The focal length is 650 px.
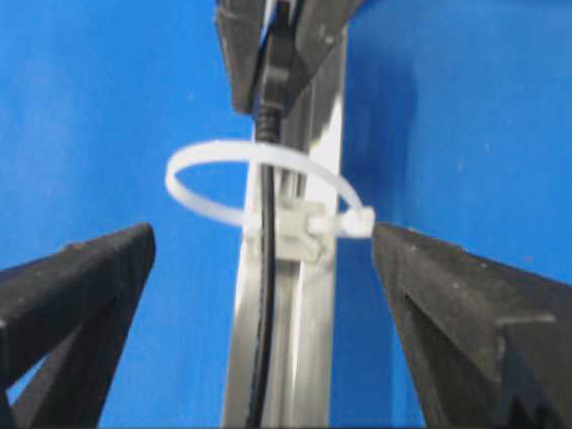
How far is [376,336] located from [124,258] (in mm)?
109

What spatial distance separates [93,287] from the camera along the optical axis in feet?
0.377

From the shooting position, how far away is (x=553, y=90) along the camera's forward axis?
0.260 metres

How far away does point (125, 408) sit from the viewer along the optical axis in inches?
8.05

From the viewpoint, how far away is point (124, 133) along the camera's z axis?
0.246 m

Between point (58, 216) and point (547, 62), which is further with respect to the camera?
point (547, 62)

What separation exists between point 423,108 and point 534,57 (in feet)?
0.174

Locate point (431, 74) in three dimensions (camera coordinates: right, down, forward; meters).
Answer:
(0.058, -0.056, 0.262)

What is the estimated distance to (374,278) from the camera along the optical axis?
22.6 centimetres

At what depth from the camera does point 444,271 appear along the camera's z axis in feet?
0.357

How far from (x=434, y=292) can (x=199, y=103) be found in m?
0.162

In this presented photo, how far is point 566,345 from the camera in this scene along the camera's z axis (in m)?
0.079

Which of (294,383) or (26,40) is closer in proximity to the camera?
(294,383)

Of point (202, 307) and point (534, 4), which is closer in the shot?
point (202, 307)

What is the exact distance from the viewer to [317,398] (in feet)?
0.600

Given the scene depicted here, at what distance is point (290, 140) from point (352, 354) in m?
0.074

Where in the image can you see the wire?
(272,267)

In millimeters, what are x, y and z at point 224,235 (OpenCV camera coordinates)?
(-22, 7, 230)
